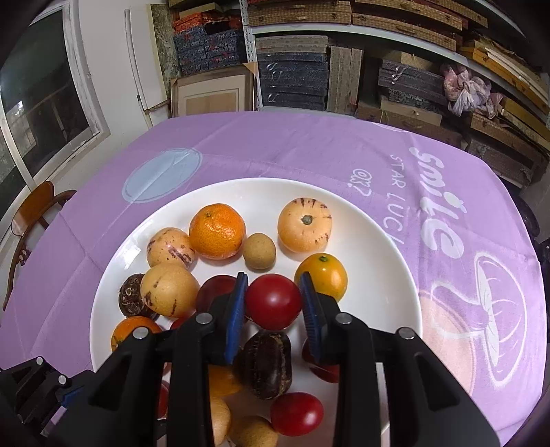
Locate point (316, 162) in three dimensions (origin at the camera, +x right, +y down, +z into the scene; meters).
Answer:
(0.063, -0.093, 0.290)

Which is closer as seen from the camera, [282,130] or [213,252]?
[213,252]

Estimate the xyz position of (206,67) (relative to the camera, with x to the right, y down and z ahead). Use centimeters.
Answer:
(-43.9, -106.0, 105.8)

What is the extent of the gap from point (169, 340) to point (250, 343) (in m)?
0.05

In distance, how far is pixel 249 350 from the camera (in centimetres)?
9.5

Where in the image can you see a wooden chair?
[30, 220]

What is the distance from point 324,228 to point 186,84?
4.645 ft

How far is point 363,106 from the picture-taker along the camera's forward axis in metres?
0.90

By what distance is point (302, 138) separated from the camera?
1.132ft

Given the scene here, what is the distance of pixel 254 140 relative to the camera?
352 millimetres

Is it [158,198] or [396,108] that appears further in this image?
[396,108]

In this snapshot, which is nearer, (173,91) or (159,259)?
(159,259)

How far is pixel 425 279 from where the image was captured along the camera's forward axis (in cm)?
15.6

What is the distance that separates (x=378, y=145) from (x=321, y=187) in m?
0.17

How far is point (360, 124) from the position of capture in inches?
15.17

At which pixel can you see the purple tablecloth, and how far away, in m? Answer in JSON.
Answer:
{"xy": [309, 144], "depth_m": 0.326}

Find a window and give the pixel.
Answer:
(37,99)

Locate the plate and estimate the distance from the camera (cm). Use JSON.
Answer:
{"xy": [378, 292], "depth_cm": 13.6}

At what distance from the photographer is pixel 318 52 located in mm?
784

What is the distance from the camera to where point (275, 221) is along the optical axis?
0.20 metres

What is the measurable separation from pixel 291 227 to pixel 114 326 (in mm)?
178
